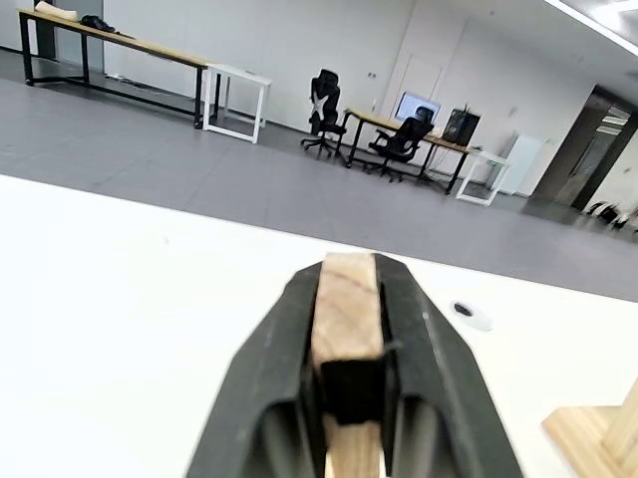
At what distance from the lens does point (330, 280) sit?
73 millimetres

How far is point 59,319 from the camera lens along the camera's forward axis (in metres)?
0.259

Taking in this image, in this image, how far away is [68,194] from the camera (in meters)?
0.408

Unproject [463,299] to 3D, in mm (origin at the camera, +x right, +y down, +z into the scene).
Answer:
(208, 70, 471)

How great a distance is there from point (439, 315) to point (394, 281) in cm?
1.3

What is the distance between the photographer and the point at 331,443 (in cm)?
6.9

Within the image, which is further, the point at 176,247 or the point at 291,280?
the point at 176,247

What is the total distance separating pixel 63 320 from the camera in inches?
10.23

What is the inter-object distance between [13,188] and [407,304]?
0.539 m

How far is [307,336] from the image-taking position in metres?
0.063

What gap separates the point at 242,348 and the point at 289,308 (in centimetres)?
1.3

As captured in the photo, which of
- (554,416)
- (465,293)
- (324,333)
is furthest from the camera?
(465,293)

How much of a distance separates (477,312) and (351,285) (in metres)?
0.445

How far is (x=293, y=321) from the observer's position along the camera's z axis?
0.210 feet

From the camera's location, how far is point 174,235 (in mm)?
404

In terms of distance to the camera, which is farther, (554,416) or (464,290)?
(464,290)

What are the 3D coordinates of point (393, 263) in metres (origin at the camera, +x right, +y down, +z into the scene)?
(0.017, 0.002, 0.080)
